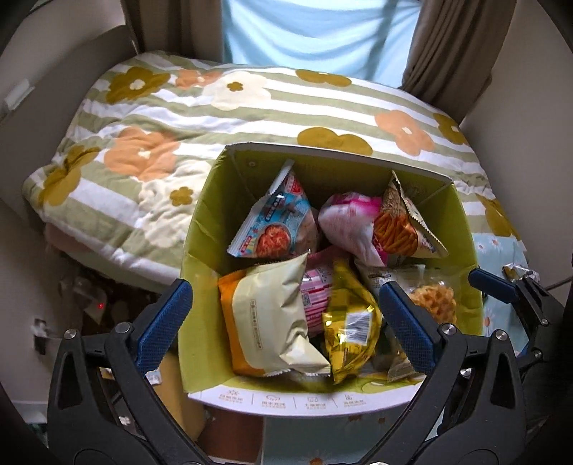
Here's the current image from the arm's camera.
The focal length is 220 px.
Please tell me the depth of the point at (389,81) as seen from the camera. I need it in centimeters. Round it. 109 cm
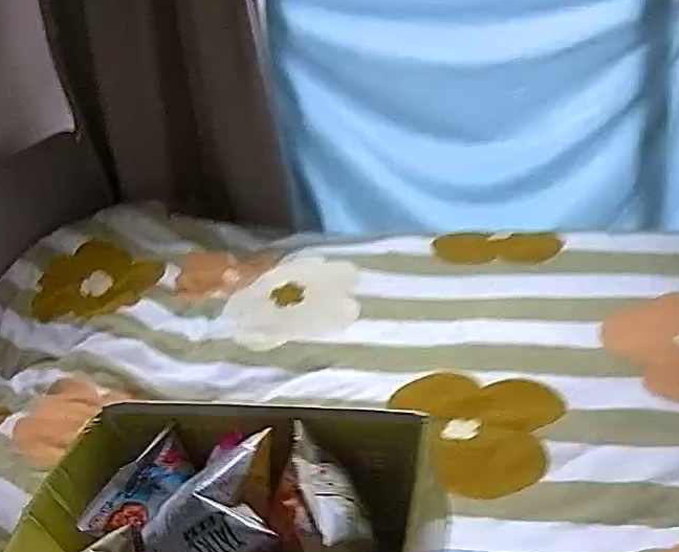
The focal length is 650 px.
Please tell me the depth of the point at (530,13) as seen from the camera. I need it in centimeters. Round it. 138 cm
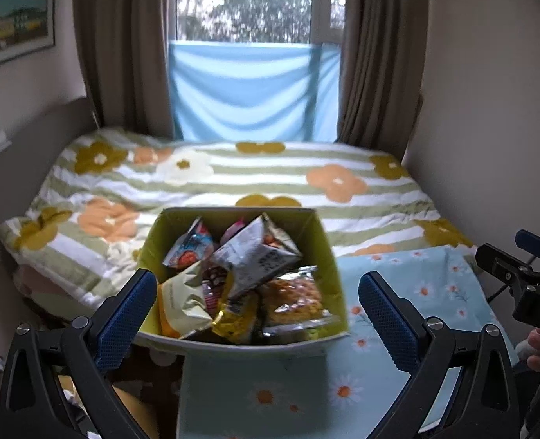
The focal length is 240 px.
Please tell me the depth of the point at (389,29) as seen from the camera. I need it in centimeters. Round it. 93 cm
